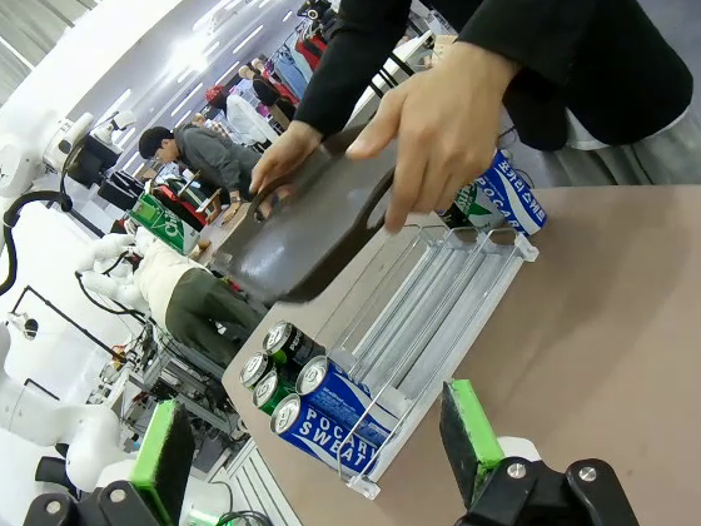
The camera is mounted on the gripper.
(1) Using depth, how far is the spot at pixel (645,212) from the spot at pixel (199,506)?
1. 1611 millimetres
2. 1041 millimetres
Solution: 2
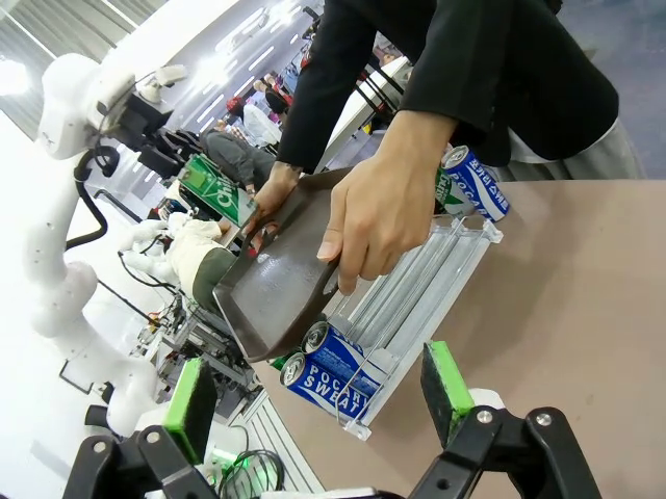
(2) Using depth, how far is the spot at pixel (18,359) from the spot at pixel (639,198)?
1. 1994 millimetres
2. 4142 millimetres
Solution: 2
